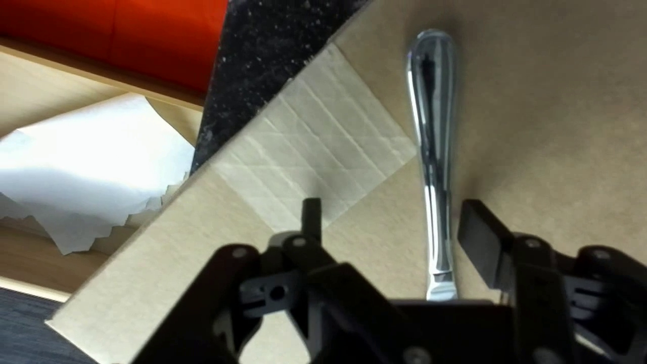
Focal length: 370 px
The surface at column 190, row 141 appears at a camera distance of 39 centimetres.
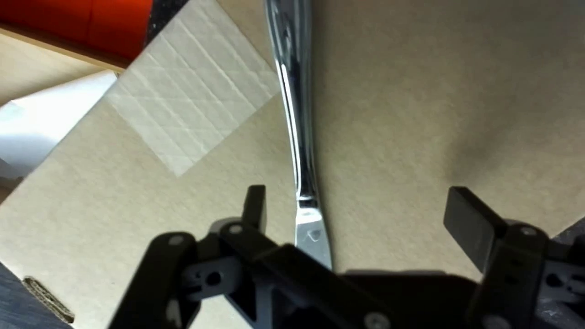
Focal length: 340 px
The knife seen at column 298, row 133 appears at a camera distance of 16 centimetres.
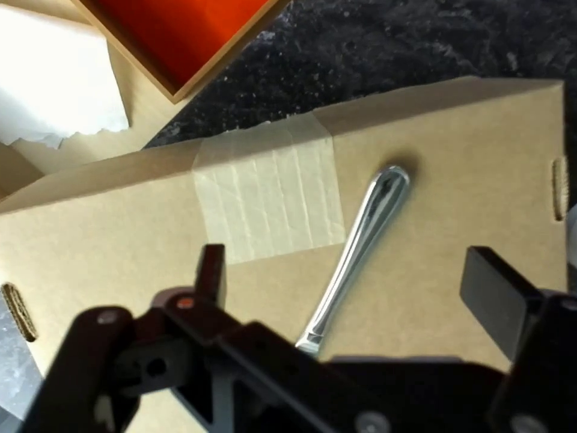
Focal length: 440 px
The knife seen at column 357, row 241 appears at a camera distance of 24 centimetres.
